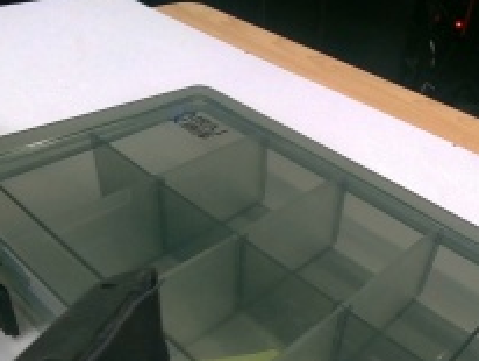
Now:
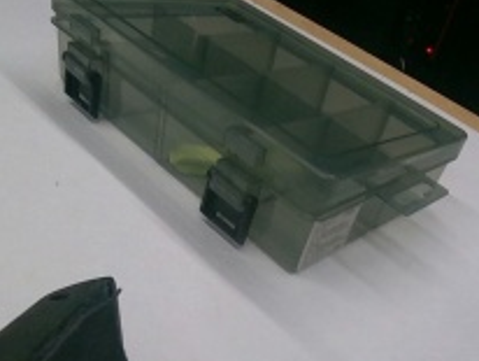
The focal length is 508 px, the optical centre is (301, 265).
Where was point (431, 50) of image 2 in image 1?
[461, 23]
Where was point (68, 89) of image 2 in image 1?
out of view
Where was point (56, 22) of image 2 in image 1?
out of view
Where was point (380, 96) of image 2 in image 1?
[420, 222]
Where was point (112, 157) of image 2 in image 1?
out of view
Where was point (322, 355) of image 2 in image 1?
out of view
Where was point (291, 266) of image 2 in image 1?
out of view
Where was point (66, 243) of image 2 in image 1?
out of view
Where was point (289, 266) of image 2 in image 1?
out of view
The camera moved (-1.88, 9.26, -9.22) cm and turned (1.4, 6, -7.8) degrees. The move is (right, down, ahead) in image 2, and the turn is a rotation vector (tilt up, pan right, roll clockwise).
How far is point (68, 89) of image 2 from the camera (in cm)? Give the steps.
Match in image 1: out of view, so can't triangulate
Estimated depth ≈ 27.1 cm
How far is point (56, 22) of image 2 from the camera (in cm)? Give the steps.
Match in image 1: out of view, so can't triangulate
Estimated depth ≈ 26.5 cm
